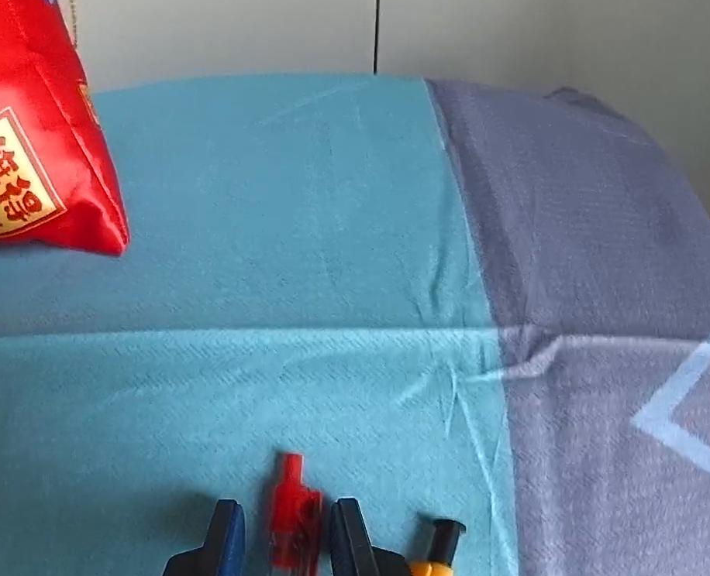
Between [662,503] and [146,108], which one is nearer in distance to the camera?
[662,503]

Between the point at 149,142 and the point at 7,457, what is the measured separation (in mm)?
160

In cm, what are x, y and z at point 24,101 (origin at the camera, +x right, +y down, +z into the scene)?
(-10.9, -7.3, 12.9)

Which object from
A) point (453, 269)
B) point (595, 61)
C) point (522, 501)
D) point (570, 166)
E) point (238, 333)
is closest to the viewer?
point (522, 501)

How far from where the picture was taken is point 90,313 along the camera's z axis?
0.151 meters

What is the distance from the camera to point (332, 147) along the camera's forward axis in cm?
21.2

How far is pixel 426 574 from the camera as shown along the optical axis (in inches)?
3.98

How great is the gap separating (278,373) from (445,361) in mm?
52

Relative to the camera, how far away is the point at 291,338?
0.486 feet

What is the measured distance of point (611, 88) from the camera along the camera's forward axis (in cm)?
45.0

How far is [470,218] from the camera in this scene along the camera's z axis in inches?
7.41

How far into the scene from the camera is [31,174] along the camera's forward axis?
0.446 ft

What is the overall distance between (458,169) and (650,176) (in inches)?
4.79

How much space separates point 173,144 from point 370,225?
0.107 metres

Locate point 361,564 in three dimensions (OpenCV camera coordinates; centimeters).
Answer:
(0.3, 5.3, 8.1)

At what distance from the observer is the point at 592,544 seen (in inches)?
4.54

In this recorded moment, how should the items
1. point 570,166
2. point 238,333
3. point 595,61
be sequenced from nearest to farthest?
point 238,333 → point 570,166 → point 595,61

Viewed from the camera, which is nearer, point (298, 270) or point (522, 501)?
point (522, 501)

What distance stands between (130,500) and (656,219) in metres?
0.253

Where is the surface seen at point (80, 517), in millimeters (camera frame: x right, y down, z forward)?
(-79, 64, 110)

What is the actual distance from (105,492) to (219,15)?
0.433m

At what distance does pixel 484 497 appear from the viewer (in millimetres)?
123

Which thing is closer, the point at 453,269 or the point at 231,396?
the point at 231,396
